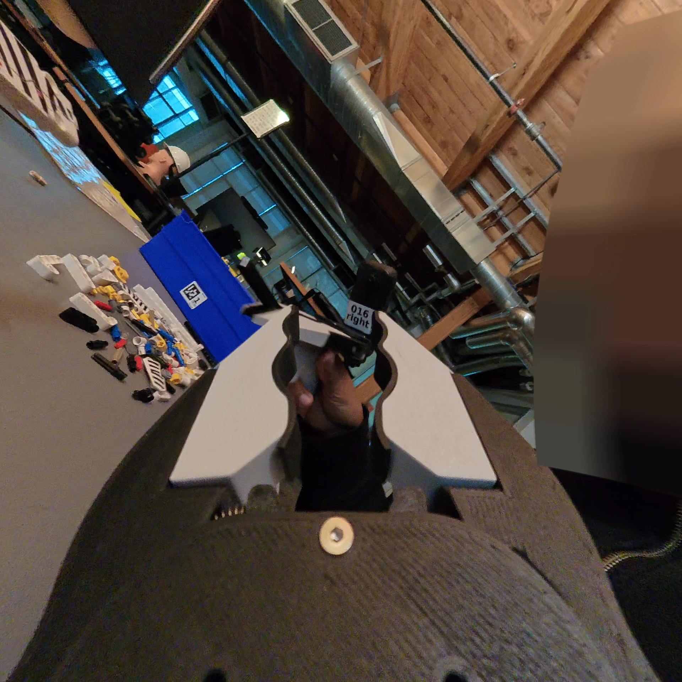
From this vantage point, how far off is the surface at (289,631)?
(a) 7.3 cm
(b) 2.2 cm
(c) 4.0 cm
c
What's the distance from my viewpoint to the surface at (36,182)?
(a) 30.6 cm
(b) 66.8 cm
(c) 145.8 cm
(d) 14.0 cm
a
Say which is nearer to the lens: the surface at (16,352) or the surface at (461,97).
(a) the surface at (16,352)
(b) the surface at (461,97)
a
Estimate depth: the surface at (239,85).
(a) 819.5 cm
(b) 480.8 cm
b
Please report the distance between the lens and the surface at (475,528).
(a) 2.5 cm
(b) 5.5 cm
b
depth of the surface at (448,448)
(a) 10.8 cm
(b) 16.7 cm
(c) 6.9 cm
c
